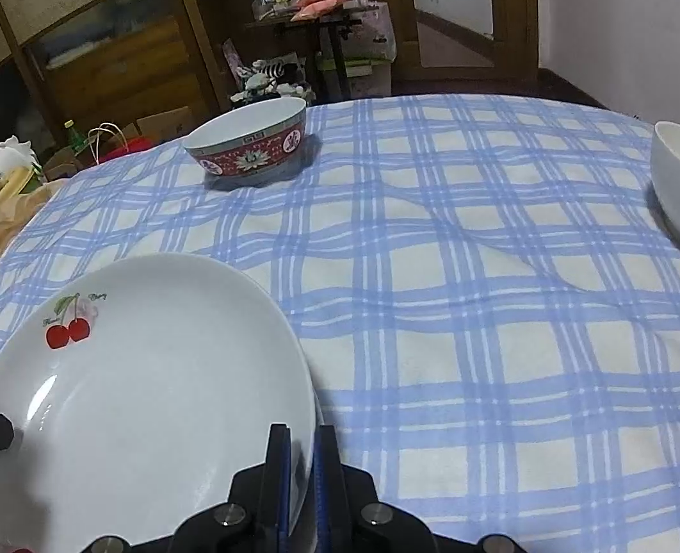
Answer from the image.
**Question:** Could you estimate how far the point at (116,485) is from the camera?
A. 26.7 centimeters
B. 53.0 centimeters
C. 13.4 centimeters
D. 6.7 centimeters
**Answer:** C

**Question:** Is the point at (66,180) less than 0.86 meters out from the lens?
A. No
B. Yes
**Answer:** B

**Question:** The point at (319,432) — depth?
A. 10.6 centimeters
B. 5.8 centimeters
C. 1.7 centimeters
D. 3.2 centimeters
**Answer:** A

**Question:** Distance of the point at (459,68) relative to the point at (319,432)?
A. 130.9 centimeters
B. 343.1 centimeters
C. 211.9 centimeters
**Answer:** C

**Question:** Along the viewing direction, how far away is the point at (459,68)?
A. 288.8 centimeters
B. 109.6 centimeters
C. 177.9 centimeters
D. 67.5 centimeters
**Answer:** C

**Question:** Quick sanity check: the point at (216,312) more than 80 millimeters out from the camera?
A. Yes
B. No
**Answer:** A

